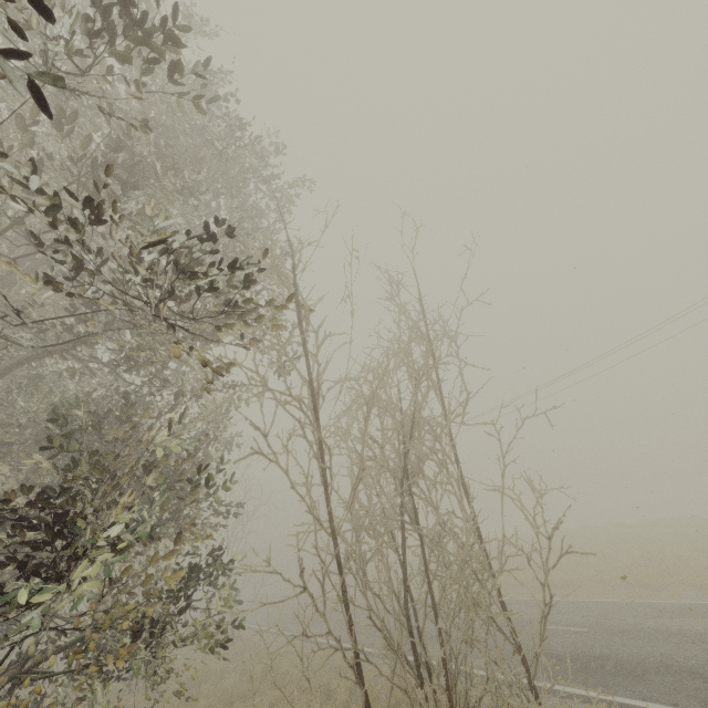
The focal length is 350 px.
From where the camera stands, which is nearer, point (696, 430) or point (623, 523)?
point (623, 523)

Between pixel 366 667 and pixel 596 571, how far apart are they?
13850 millimetres

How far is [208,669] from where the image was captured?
1784 centimetres

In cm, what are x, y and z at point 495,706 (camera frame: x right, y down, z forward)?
(233, 581, 584)

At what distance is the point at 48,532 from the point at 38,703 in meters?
7.59

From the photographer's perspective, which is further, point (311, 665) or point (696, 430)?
point (696, 430)

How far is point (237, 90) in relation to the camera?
8.95m

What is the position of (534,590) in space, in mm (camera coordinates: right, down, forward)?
(9636, 12583, 18859)

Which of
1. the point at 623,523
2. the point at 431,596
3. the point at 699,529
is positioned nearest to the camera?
the point at 431,596

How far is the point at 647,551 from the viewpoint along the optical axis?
1962 centimetres

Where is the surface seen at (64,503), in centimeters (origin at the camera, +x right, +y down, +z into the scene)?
(-342, 177, 418)

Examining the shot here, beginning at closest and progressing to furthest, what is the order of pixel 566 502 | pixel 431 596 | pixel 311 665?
pixel 431 596 → pixel 311 665 → pixel 566 502

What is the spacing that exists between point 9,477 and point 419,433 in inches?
330

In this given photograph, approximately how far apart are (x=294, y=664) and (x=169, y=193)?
64.1ft

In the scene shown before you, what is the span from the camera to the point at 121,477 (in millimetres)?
4777

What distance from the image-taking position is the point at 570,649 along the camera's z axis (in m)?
11.3

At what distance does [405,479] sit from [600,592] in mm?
15852

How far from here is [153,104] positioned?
8.11m

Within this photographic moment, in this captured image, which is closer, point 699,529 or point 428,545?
point 428,545

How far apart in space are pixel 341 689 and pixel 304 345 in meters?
13.1

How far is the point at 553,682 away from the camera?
553 centimetres

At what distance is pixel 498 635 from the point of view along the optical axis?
44.7 feet

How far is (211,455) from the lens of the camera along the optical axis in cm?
1113
